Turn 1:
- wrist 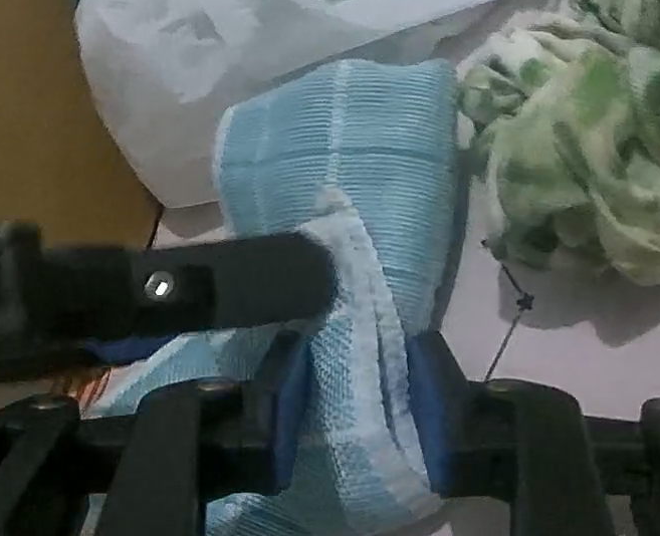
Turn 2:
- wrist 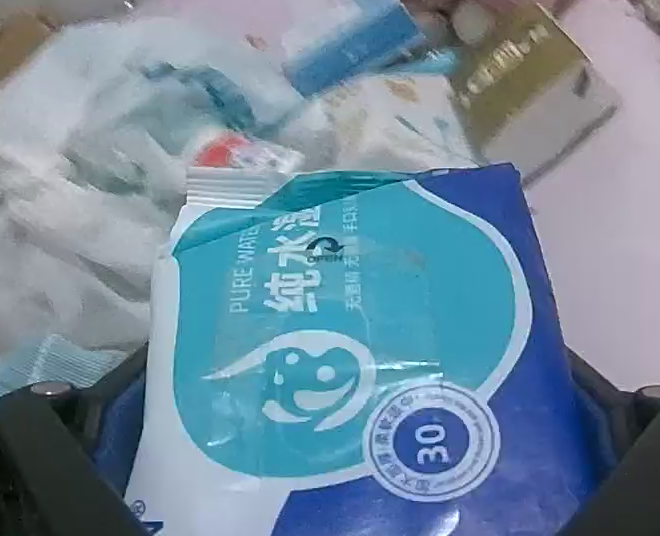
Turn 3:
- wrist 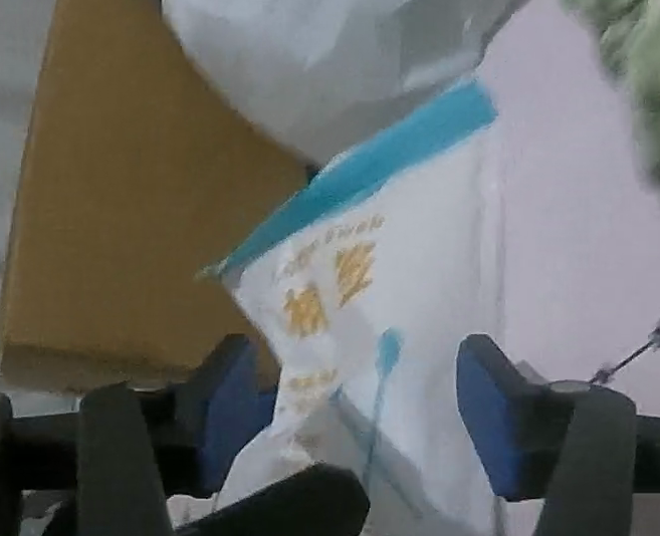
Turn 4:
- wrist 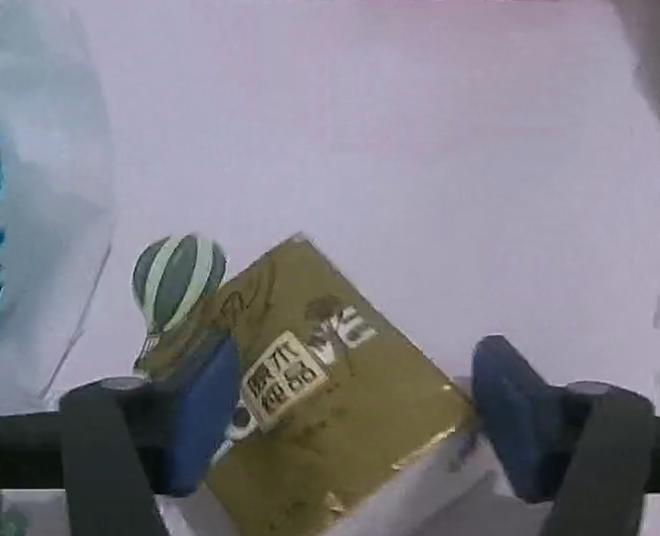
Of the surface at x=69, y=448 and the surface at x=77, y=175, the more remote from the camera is the surface at x=77, y=175.
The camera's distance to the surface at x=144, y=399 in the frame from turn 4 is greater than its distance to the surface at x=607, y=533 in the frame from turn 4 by 4cm.
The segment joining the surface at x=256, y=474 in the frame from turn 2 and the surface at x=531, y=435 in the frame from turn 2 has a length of 4cm.
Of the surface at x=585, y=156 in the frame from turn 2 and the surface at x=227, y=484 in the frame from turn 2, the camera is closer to the surface at x=227, y=484 in the frame from turn 2.
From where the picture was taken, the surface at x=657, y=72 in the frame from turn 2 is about 29cm away.
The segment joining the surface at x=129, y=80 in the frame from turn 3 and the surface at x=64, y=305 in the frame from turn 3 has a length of 9cm.
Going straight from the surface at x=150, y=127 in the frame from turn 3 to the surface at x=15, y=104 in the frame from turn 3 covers 158cm.
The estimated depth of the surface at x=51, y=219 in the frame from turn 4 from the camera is 21cm.
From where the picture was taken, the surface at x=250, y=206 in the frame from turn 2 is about 14cm away.
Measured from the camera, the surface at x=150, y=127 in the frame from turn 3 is 28cm away.
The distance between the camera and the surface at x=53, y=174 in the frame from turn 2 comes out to 36cm.
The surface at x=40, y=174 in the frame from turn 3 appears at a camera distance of 26cm.
